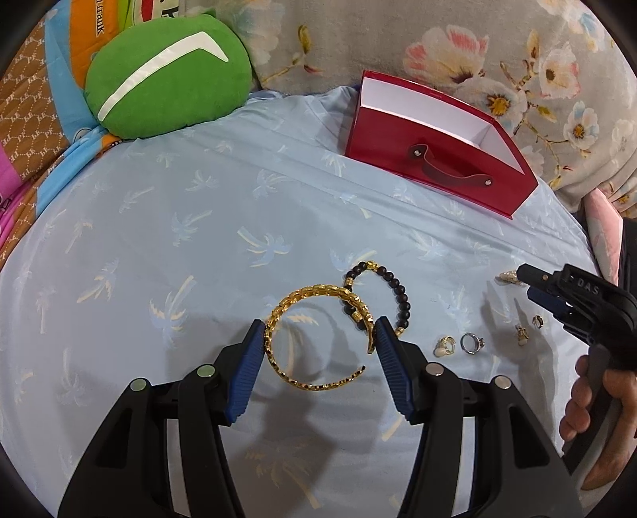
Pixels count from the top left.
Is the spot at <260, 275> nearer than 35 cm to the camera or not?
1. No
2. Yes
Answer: 2
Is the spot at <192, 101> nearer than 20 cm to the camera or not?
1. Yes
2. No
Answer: 2
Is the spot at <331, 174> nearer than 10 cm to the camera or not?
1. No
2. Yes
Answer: 1
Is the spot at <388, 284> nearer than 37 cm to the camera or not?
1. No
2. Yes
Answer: 2
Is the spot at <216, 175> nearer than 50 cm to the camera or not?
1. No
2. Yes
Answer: 2
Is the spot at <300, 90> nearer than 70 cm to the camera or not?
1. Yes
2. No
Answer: 1
